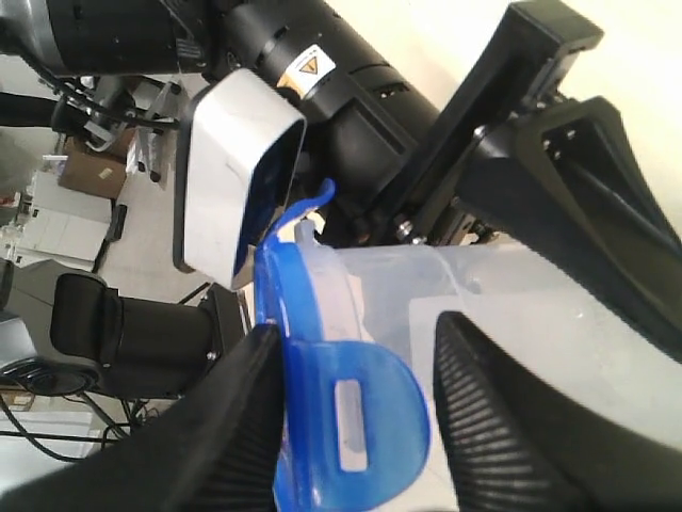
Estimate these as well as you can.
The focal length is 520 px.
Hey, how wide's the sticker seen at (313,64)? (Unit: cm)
2.3 centimeters

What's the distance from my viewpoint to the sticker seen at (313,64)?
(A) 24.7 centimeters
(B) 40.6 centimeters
(A)

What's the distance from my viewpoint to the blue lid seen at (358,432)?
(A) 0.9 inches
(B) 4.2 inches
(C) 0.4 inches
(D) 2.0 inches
(B)

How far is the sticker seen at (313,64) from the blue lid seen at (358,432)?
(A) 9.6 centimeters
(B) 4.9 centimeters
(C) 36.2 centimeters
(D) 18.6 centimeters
(D)

